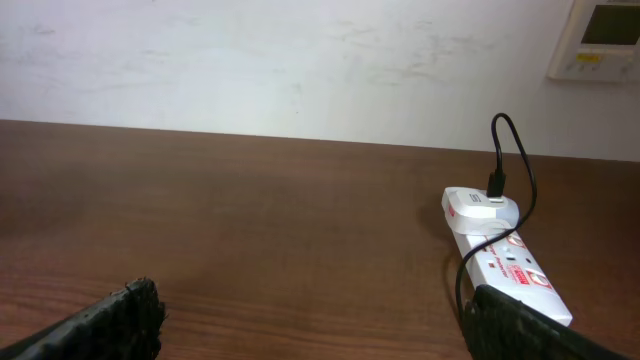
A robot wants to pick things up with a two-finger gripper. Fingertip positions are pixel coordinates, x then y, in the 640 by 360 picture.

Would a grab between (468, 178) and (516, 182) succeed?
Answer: Yes

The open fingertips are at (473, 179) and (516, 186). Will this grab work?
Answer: Yes

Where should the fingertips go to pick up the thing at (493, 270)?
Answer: [[468, 183], [523, 188]]

